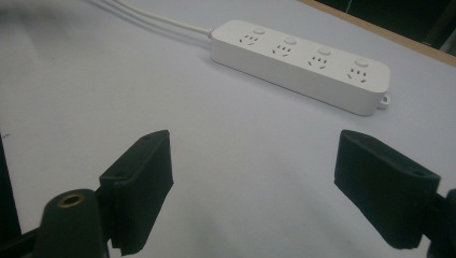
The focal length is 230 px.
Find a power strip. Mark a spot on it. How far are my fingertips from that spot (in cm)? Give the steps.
Where the fingertips would meet: at (246, 142), depth ≈ 11.2 cm
Power strip: at (329, 74), depth ≈ 23.3 cm
Ahead = object depth - fingertip depth = 23.3 - 11.2 = 12.1 cm
Right of the fingertips ≈ 9.3 cm
Down from the fingertips ≈ -6.1 cm
Straight-line distance = sqrt(ahead^2 + right^2 + down^2) = sqrt(12.1^2 + 9.3^2 + (-6.1)^2) = 16.4 cm
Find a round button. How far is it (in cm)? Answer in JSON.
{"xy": [361, 61], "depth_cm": 25.4}
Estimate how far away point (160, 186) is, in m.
0.08
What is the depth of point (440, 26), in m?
1.35
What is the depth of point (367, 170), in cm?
8.1
